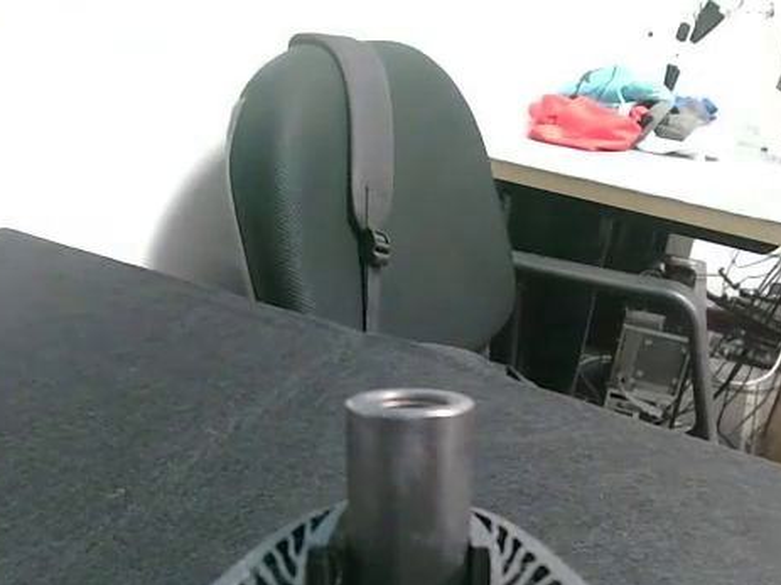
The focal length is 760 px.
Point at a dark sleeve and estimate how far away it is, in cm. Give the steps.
Position in the image: (409, 489)
Edge pixels: (343, 516), (470, 518)
Size in pixels = √((470 - 343)² + (518 - 516)²) = 127 px
Real size ≈ 2.1 cm
Distance from the camera = focal length · real size / size in pixels = 760 · 2.1 / 127 = 12.6 cm
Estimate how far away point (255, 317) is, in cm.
47.4
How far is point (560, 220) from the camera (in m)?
1.212
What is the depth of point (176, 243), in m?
0.801
